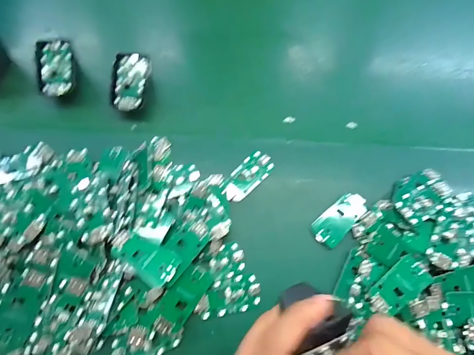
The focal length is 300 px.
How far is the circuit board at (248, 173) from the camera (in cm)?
33.7
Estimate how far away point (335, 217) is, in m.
0.32
